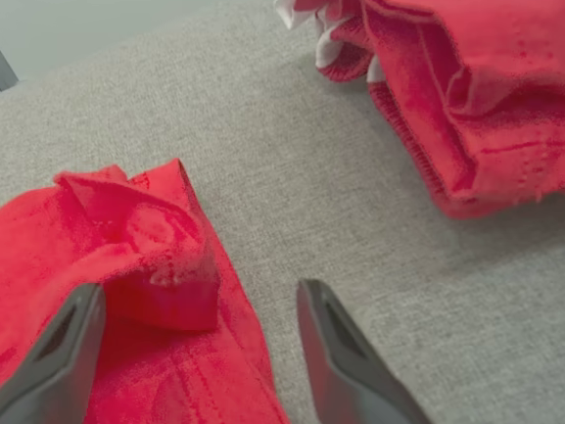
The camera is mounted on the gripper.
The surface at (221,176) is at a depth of 192 millimetres.
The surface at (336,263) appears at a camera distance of 155 millimetres.
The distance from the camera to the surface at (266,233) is 168 millimetres.
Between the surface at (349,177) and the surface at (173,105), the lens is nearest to the surface at (349,177).
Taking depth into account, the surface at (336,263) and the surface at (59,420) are 101 millimetres apart.
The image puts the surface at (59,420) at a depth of 71 millimetres.
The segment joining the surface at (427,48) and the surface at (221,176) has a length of 87 millimetres.
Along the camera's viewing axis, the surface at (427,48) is 134 millimetres out.
